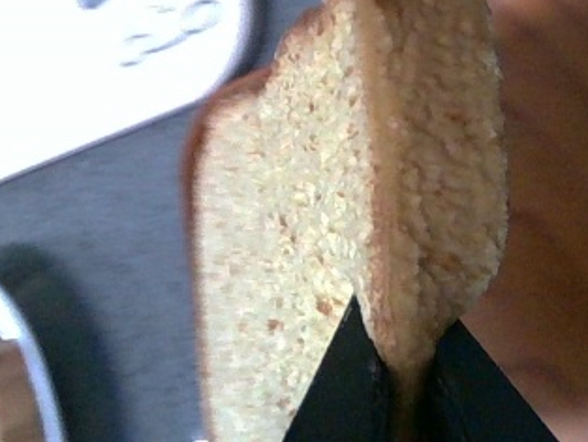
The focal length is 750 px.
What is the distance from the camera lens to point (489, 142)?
8.3 centimetres

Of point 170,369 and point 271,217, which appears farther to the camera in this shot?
point 170,369

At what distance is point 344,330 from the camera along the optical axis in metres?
0.091

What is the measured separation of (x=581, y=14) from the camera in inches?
8.13

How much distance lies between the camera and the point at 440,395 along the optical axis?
7.9cm

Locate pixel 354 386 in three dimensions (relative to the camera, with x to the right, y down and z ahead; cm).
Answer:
(0.6, 1.7, 8.0)

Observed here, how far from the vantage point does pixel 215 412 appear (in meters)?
0.184

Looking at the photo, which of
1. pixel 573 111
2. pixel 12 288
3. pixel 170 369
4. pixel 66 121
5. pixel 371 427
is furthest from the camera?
pixel 12 288

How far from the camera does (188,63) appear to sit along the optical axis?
32.4cm

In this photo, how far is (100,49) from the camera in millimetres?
370

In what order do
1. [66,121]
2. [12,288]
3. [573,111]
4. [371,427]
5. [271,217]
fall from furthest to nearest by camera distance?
[12,288] → [66,121] → [573,111] → [271,217] → [371,427]

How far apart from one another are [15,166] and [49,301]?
3.06 inches

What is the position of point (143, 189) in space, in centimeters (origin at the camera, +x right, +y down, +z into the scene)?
(-6.9, -1.5, 34.7)

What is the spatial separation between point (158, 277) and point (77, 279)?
63 mm

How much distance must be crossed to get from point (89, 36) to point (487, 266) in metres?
0.336

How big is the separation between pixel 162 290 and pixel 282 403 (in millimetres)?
200

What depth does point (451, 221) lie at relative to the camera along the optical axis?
0.271 ft

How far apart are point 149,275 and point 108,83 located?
0.098 meters

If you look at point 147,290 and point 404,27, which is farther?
point 147,290

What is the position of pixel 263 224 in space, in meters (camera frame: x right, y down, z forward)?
(-0.006, 0.000, 0.151)

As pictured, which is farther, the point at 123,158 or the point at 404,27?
the point at 123,158

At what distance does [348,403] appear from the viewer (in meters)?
0.078
